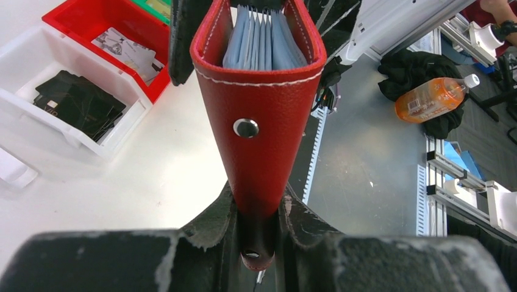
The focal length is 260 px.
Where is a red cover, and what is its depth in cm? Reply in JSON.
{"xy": [268, 97], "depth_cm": 6.2}
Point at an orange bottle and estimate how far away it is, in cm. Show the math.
Pixel: (436, 97)
Edge pixels: (431, 80), (444, 113)
Span in pixels = sqrt((444 - 431)^2 + (113 - 80)^2) = 35 px
Physical span: about 9.7 cm
Distance = focal length * physical span / span in pixels = 260 * 9.7 / 35 = 72.1 cm
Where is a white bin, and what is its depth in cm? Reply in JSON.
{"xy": [42, 53], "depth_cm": 39.3}
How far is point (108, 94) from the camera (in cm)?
43.9
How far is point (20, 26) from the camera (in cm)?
42.6
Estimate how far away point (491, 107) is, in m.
3.132
